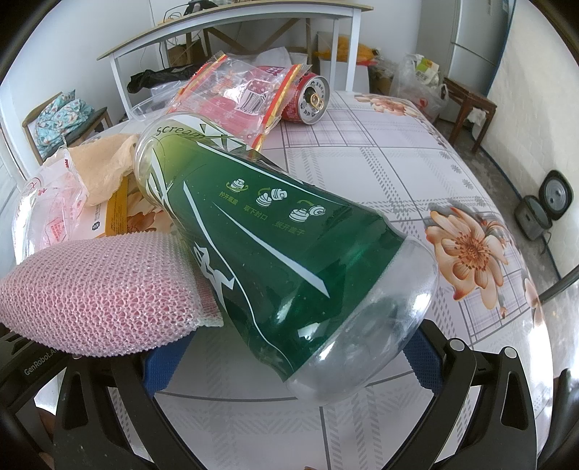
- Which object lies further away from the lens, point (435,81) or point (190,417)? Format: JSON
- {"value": "point (435,81)"}
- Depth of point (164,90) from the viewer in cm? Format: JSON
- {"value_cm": 115.5}
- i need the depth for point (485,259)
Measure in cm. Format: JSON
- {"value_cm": 14.4}
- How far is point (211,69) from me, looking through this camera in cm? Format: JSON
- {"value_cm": 20.4}
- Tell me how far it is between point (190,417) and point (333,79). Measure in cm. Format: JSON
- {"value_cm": 195.1}
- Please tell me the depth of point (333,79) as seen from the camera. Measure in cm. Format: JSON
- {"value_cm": 142.8}
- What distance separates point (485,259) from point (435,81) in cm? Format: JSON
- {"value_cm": 177.3}
